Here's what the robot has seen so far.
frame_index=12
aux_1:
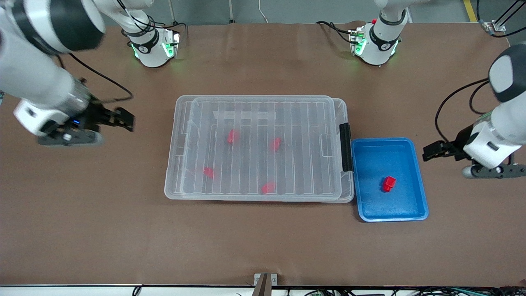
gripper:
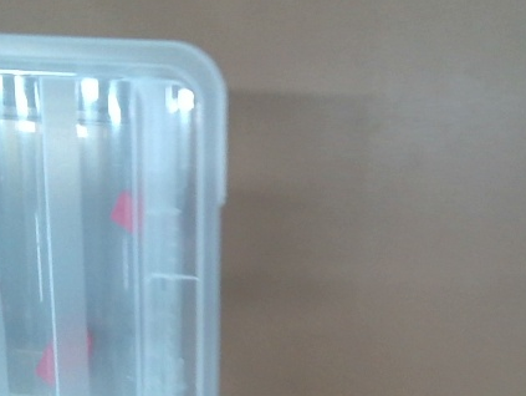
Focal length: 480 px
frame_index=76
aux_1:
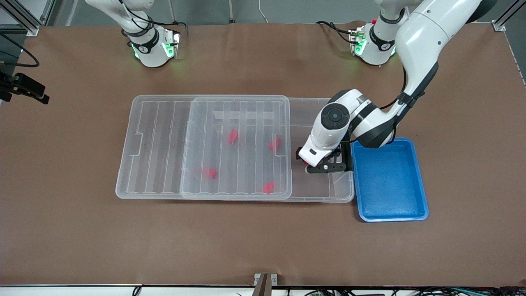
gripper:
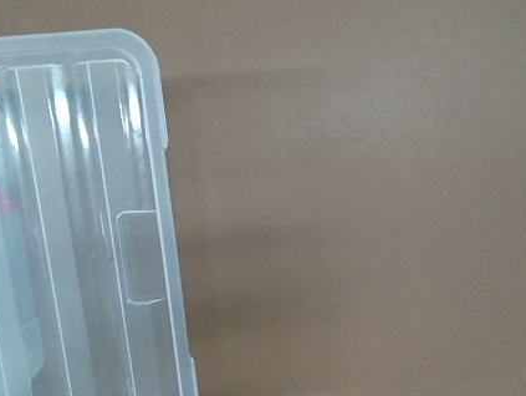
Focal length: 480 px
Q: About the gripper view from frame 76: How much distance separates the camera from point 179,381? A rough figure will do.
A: 453 mm
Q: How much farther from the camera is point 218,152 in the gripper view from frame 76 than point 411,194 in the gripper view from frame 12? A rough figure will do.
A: 125 mm
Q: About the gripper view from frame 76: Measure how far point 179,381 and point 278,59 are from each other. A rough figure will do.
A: 378 mm
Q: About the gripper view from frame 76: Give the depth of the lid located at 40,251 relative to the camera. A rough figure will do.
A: 478 mm
